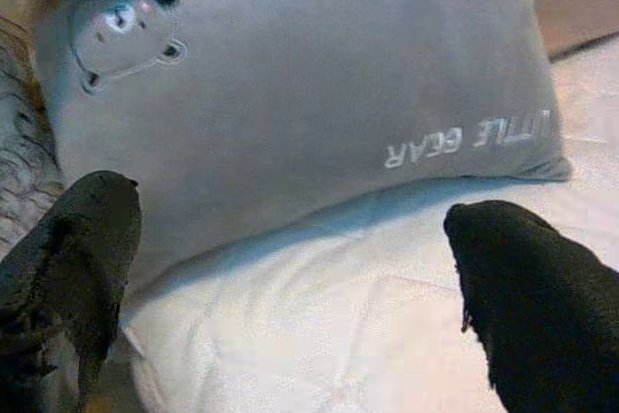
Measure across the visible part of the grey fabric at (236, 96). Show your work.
True span ~ 36.5 cm
Endpoints: (56, 142), (536, 22)
Apparent span = sqrt((536 - 56)**2 + (142 - 22)**2) = 495 px
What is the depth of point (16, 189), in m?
0.332
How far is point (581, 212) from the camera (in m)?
0.380
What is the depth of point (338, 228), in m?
0.383
